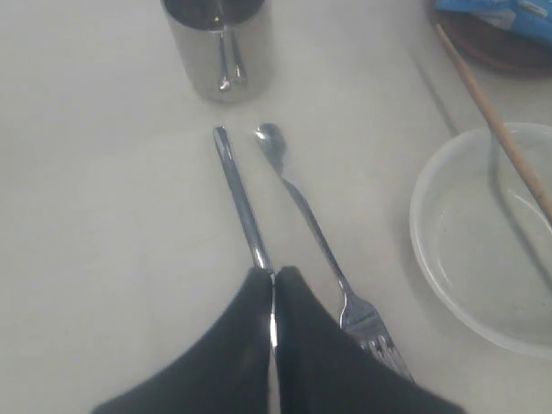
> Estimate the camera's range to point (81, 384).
27.3cm
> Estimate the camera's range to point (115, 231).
30.8cm
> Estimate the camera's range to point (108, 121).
34.1cm
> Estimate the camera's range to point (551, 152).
25.7cm
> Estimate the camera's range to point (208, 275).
29.4cm
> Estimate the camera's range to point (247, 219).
30.2cm
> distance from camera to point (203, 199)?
31.4cm
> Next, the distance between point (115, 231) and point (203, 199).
6.2cm
